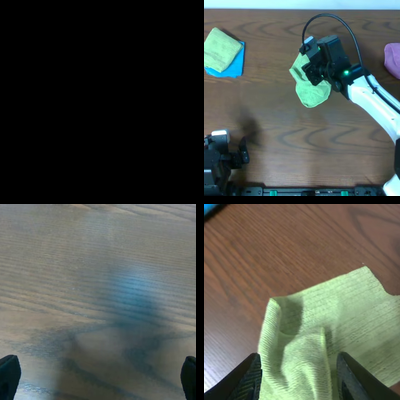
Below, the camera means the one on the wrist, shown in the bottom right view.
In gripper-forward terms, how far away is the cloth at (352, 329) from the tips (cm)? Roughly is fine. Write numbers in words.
Thirteen centimetres.

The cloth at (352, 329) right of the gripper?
Yes.

